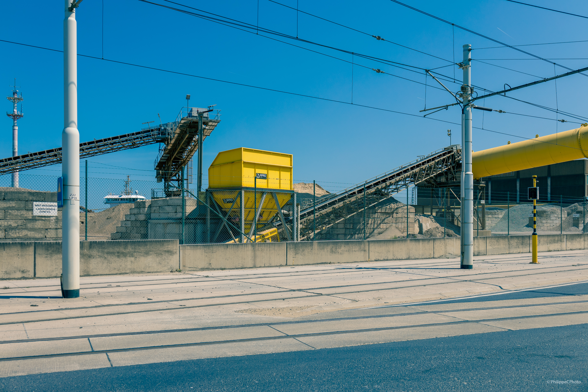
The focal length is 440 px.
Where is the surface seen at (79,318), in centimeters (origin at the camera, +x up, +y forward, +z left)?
(-206, 734, 360)

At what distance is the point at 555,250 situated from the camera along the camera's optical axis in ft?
83.8

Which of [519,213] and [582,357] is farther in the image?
[519,213]

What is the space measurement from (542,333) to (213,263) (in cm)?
1035

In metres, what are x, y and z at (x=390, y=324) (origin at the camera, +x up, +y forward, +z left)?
(-2.09, 7.14, -1.58)

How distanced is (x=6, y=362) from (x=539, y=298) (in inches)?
391

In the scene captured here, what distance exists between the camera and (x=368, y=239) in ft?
78.7

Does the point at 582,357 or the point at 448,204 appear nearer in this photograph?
the point at 582,357

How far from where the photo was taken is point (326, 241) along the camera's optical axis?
1705cm

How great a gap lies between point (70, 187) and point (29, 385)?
521 centimetres

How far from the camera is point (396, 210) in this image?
102ft

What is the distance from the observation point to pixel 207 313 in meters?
7.94

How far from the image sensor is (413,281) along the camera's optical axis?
39.8 ft

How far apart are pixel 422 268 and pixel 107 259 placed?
1056cm

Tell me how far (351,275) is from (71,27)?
9730mm

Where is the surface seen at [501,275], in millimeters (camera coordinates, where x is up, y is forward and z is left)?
(-2488, 13703, -6515)

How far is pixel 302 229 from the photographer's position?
25766 mm

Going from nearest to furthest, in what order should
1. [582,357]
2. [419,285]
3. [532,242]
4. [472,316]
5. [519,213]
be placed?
[582,357]
[472,316]
[419,285]
[532,242]
[519,213]

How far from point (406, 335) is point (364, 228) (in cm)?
1218

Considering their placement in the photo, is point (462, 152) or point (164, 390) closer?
point (164, 390)

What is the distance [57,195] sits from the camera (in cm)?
878

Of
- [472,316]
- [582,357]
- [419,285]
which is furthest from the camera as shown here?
[419,285]

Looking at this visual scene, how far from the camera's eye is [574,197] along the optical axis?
161 feet
